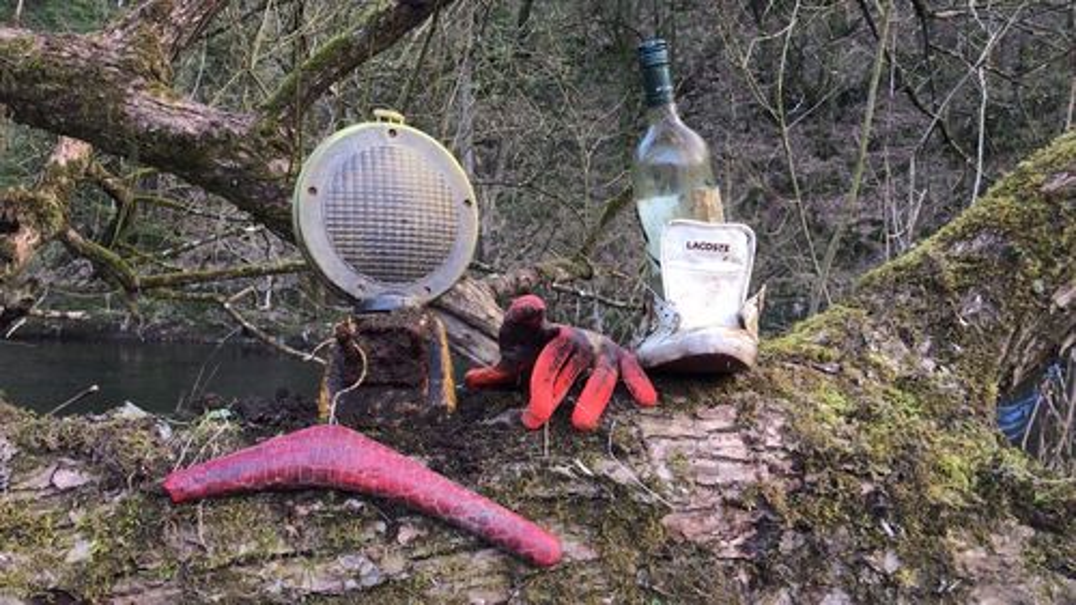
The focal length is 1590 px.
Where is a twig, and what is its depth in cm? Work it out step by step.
Pixel: (631, 470)
Edge pixels: (605, 440), (670, 507)
Span in pixels = sqrt((670 - 605)^2 + (507 - 440)^2) = 93 px
Physical span ≈ 8.8 cm
Distance = focal length * physical span / span in pixels = 1590 * 8.8 / 93 = 150.5 cm
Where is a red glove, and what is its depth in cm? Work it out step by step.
Pixel: (560, 367)
Edge pixels: (502, 347), (657, 397)
Span in pixels = sqrt((657 - 502)^2 + (397 - 347)^2) = 163 px
Physical span ≈ 15.7 cm
Distance = focal length * physical span / span in pixels = 1590 * 15.7 / 163 = 153.1 cm
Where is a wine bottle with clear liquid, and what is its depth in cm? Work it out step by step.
Pixel: (668, 162)
Edge pixels: (659, 39), (661, 289)
Span in pixels = sqrt((661 - 659)^2 + (289 - 39)^2) = 250 px
Physical span ≈ 28.4 cm
Distance = focal length * physical span / span in pixels = 1590 * 28.4 / 250 = 180.6 cm
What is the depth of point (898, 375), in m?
1.680
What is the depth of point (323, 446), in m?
1.427
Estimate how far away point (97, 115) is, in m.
2.344
